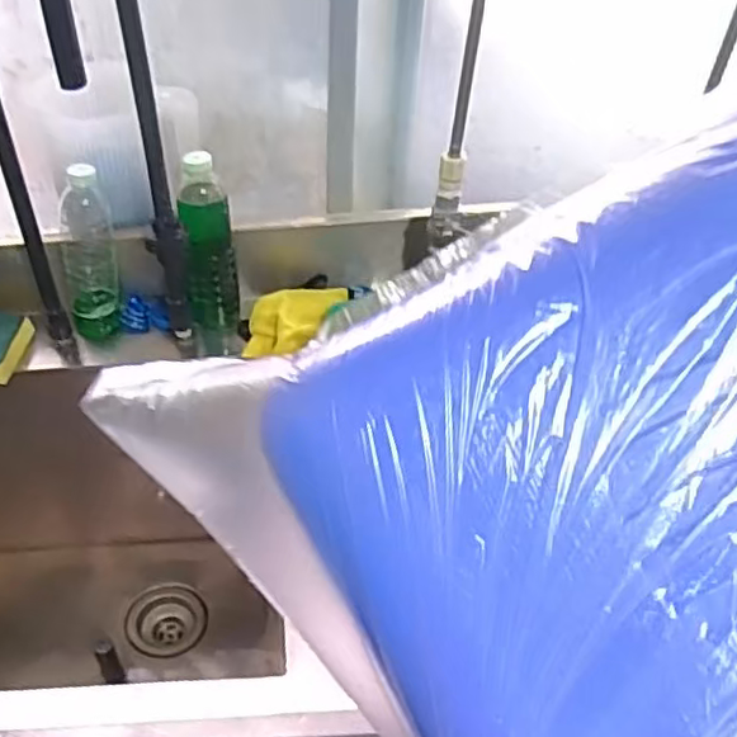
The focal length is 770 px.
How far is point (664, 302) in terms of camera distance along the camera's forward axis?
0.878 ft

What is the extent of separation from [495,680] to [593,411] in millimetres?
98

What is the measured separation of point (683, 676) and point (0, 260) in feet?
3.212

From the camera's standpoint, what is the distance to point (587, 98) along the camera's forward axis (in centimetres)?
106.8

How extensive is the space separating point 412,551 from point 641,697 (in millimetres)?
89

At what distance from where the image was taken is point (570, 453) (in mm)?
263

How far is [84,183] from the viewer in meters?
0.868

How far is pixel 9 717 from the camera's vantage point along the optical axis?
0.568 m

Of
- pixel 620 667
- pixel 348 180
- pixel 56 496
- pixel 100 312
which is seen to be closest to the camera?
pixel 620 667

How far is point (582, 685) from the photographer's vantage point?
25.9 centimetres

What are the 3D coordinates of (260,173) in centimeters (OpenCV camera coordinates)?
(-15.0, -25.4, 106.4)

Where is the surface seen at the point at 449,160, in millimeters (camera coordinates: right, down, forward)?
(79, -211, 868)

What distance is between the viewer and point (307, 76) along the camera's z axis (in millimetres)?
1002

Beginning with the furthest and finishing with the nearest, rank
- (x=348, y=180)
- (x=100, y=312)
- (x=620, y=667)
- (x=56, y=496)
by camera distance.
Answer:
(x=56, y=496)
(x=348, y=180)
(x=100, y=312)
(x=620, y=667)

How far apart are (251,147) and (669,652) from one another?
0.911 m

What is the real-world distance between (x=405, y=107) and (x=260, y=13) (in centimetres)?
20.2

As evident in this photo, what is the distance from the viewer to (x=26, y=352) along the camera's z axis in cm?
94.2

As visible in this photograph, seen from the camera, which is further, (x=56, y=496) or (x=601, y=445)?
(x=56, y=496)

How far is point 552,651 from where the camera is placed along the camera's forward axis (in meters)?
0.260

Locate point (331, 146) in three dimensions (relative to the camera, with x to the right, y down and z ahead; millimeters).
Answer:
(-54, -275, 1031)

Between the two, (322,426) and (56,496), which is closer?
(322,426)

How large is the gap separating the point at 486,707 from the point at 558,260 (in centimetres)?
15.7

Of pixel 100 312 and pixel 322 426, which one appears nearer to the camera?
pixel 322 426
